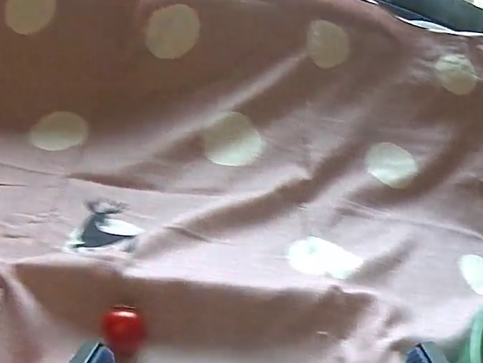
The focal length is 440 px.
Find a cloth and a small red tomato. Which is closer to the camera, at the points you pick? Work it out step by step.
Cloth: pixel (309, 182), depth: about 46.4 cm
Small red tomato: pixel (122, 328), depth: about 27.2 cm
Compare the depths: 27.2 < 46.4
Closer to the camera: small red tomato
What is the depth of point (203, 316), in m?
0.302
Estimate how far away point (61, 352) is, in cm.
26.3
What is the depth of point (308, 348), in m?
0.313
